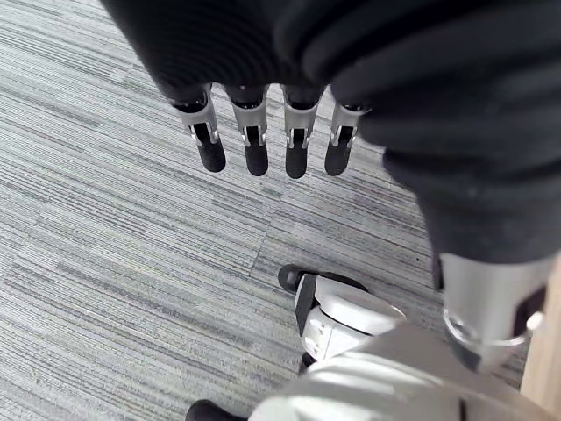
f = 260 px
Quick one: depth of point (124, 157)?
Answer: That's 60.3 centimetres.
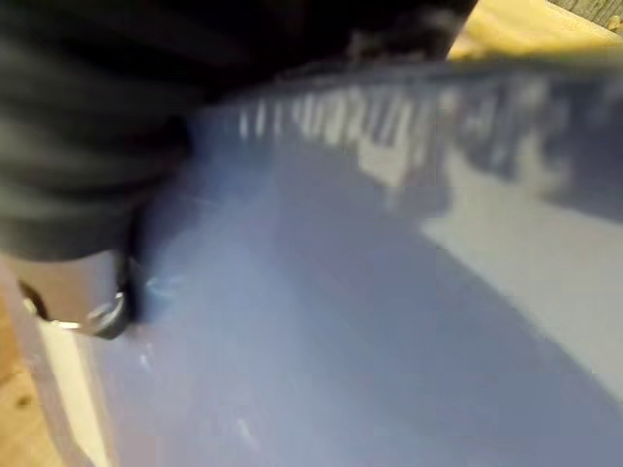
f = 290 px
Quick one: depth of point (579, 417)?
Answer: That's 12.2 centimetres.
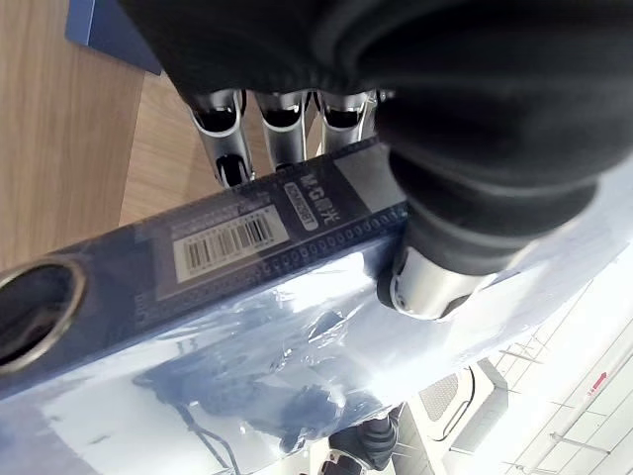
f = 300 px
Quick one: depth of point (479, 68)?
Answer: That's 4.2 centimetres.
